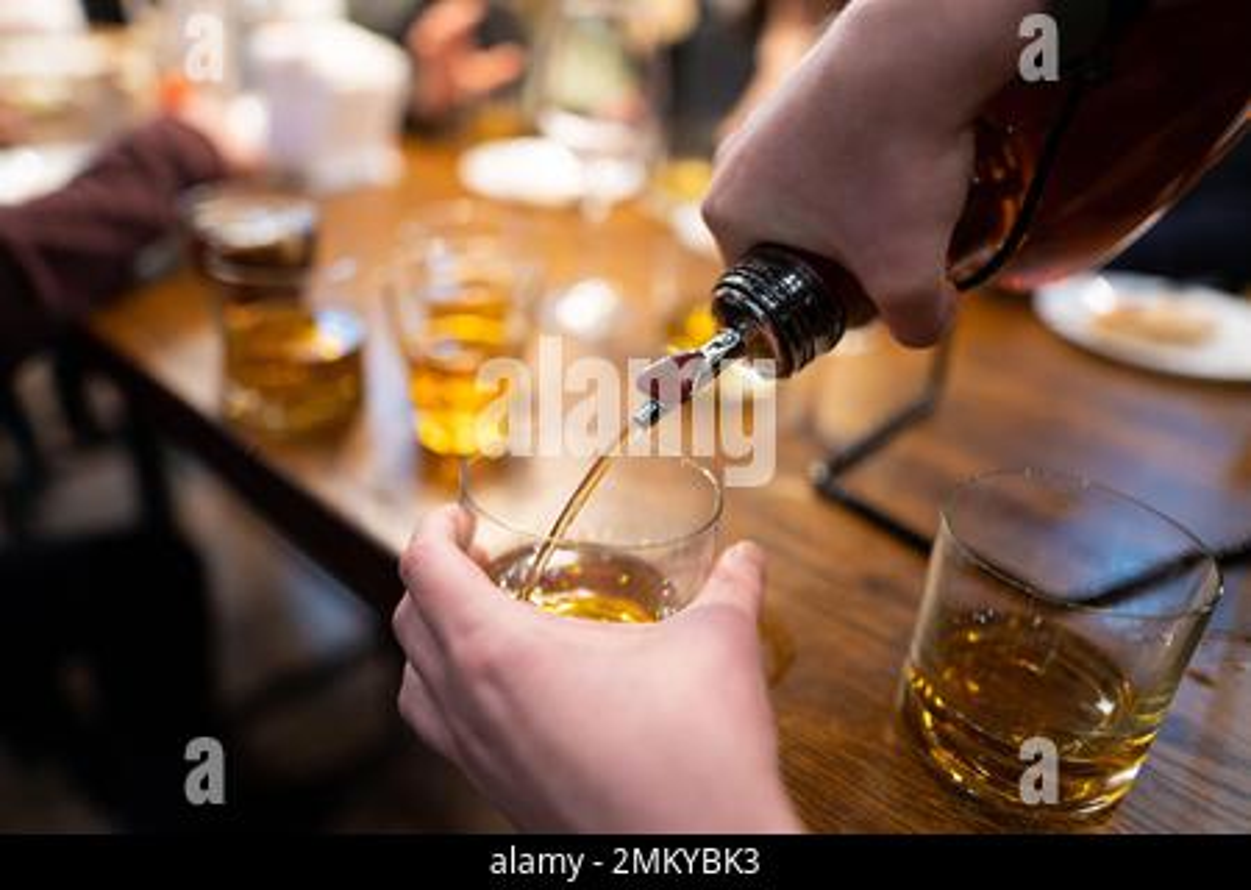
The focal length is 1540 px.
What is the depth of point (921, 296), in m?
0.422
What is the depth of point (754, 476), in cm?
56.2
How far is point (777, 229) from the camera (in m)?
0.423
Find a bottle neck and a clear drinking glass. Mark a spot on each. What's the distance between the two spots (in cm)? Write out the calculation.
Bottle neck: pixel (788, 304), depth ≈ 41.5 cm
Clear drinking glass: pixel (1052, 641), depth ≈ 42.3 cm
Gap across the image ≈ 11.7 cm
Depth gap = 42.3 − 41.5 = 0.8 cm
Straight-line distance = √(gap across the image² + depth gap²) = √(11.7² + 0.8²) = 11.7 cm
